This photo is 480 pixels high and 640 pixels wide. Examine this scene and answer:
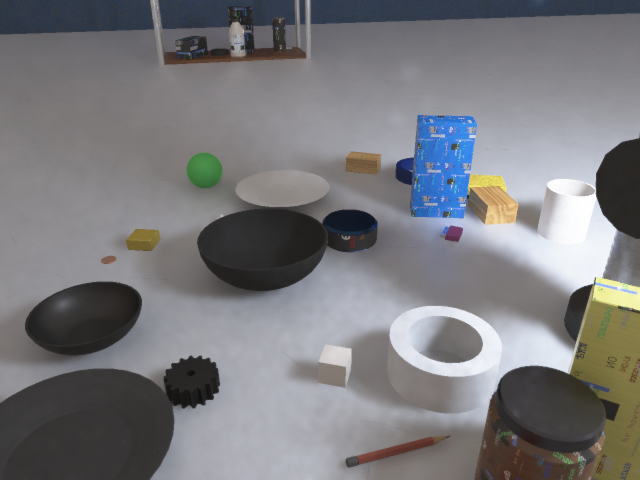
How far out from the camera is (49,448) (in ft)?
1.586

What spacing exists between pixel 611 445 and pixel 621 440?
10 mm

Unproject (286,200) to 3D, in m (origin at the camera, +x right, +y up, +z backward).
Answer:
(-0.060, 0.071, -0.956)

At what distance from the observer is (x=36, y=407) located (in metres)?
0.516

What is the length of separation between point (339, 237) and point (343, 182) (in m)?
0.274

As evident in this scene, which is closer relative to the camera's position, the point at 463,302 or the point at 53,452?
the point at 53,452

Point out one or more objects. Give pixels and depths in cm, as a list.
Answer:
- bowl (263,248): 79.0 cm
- cube (335,365): 54.3 cm

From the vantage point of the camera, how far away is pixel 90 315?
656 mm

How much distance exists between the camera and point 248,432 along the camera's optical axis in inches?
19.83

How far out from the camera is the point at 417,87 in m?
1.742

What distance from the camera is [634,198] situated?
51.9cm

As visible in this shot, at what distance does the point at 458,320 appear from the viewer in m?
0.578

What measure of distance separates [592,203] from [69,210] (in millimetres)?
855

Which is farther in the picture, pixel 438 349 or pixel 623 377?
pixel 438 349

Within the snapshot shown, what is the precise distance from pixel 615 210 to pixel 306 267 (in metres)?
0.348

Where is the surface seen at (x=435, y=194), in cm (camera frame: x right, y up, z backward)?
(19.1, 7.5, -88.2)

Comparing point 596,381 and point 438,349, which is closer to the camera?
point 596,381

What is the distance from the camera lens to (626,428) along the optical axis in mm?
423
